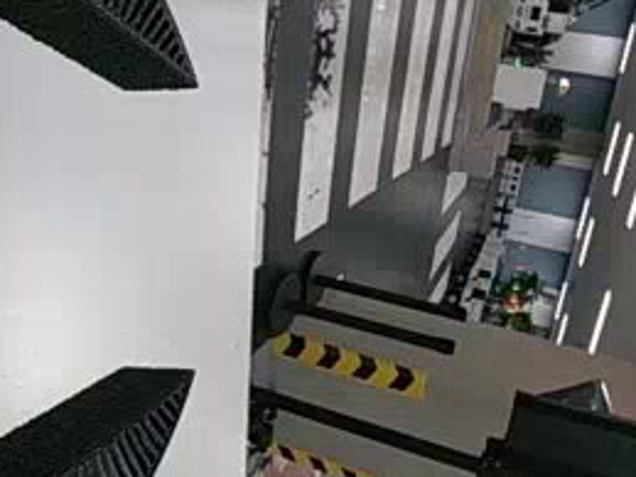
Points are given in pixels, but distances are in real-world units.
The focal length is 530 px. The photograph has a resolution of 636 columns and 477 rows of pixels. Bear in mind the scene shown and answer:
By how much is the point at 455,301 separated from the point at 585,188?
739.3 centimetres

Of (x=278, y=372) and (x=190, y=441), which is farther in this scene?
(x=278, y=372)

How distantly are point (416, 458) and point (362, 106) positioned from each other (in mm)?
1969

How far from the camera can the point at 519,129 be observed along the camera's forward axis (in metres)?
14.226

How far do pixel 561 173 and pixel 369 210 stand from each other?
488.58 inches

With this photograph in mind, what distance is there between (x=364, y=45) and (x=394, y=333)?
1.608m

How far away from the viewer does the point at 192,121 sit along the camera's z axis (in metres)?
0.536

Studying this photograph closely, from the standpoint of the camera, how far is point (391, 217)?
4479 mm

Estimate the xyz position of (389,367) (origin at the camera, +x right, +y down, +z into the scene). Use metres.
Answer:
(0.347, 0.618, 2.543)

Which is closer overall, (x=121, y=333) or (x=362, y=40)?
(x=121, y=333)

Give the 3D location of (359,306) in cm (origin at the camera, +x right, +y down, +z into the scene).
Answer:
(26.8, 41.7, 330.5)

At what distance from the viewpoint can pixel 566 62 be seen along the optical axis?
44.820ft

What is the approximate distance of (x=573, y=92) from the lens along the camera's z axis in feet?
44.972

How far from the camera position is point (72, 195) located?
0.430 m

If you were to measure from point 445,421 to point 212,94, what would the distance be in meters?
2.322

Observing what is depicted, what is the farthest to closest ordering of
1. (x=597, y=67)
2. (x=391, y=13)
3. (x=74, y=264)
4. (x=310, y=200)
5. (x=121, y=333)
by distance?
1. (x=597, y=67)
2. (x=391, y=13)
3. (x=310, y=200)
4. (x=121, y=333)
5. (x=74, y=264)

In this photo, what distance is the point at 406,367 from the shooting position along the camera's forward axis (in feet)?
8.313

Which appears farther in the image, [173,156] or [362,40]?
[362,40]

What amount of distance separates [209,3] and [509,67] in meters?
8.335

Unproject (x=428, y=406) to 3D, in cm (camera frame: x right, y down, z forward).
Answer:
(53.9, 81.5, 254.4)

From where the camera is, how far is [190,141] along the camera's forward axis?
541 millimetres

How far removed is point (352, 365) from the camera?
2.599 m

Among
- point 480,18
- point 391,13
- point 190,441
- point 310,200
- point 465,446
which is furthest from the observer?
point 480,18
